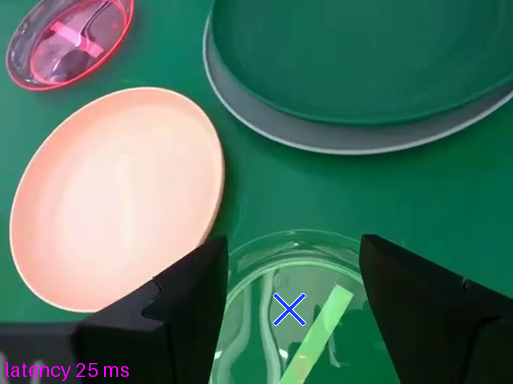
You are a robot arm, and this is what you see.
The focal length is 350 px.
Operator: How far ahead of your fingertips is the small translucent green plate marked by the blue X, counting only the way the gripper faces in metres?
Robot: 0.080
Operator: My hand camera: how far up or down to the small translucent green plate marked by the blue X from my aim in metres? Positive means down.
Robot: +0.083
